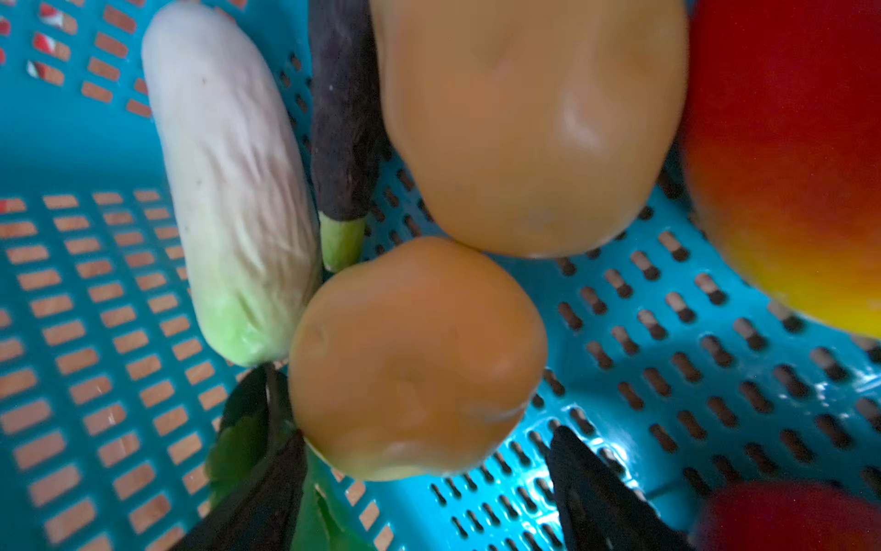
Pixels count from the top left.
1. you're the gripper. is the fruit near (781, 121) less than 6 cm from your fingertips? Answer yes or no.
No.
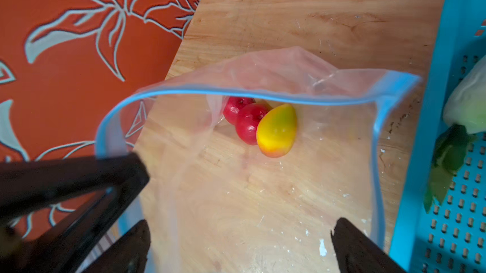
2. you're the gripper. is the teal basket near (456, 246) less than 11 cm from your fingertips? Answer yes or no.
No.
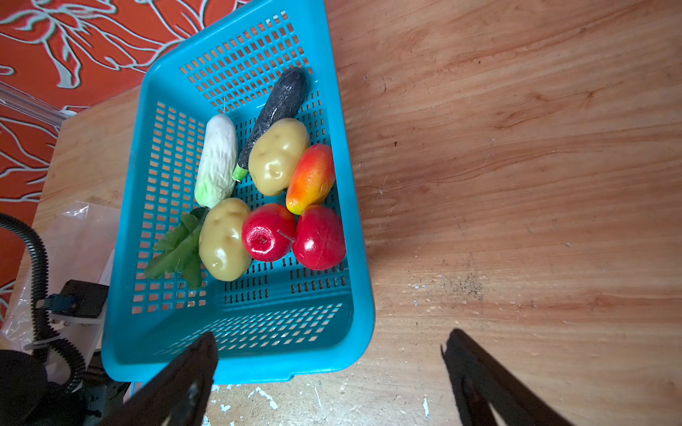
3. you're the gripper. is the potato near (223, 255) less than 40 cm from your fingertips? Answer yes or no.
Yes.
